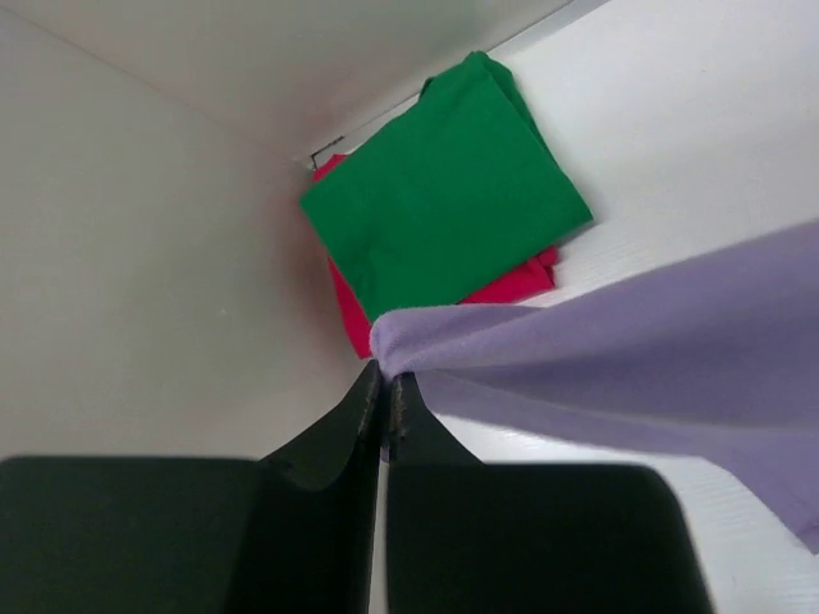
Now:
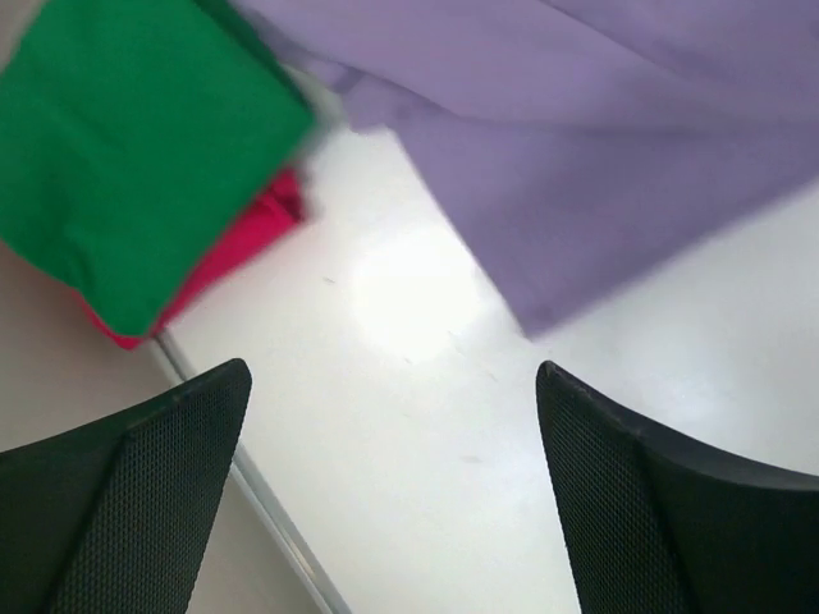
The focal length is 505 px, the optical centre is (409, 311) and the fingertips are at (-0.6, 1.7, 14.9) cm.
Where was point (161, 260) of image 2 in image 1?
[438, 288]
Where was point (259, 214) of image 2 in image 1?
[525, 272]
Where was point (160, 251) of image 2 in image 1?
[439, 282]
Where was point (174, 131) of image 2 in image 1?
[481, 202]
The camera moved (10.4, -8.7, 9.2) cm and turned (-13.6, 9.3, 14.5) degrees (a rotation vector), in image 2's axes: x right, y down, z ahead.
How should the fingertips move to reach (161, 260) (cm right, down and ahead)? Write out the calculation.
In image 1: (438, 288)
Lens distortion: small
With the camera's turn undone = (438, 288) rotated by (13.6, -9.3, -14.5) degrees = (333, 169)
Parallax in x = 333 - 161 = 172 px
Pixels from centre = 333 - 409 = -76 px
Depth = (focal length * move right - pixels from centre * move ahead) / parallax = (505 * 10.4 - (-76) * 9.2) / 172 = (5252 - (-699.2)) / 172 = 5951.2 / 172 = 34.6 cm
Right of the camera: about -17.1 cm
Down from the camera: about -3.6 cm
From the fingertips = (right, down, depth) - fingertips = (-17.1, -3.6, 34.6) - (-0.6, 1.7, 14.9) = (-16.5, -5.3, 19.7) cm
Between the fingers? no
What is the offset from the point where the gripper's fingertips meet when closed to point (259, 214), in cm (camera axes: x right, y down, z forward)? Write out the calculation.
In image 1: (525, 272)
Lens distortion: small
With the camera's turn undone = (525, 272) rotated by (13.6, -9.3, -14.5) degrees = (416, 131)
Parallax in x = 416 - 259 = 157 px
Pixels from centre = 416 - 409 = 7 px
Depth = (focal length * move right - pixels from centre * move ahead) / parallax = (505 * 10.4 - 7 * 9.2) / 157 = (5252 - 64.4) / 157 = 5187.6 / 157 = 33.0 cm
Right of the camera = (x - centre x) * depth / focal length = (259 - 409) * 33.0 / 505 = -9.8 cm
Down from the camera = (y - centre y) * depth / focal length = (214 - 311) * 33.0 / 505 = -6.3 cm
From the fingertips = (right, down, depth) - fingertips = (-9.8, -6.3, 33.0) - (-0.6, 1.7, 14.9) = (-9.2, -8.0, 18.1) cm
Between the fingers? no
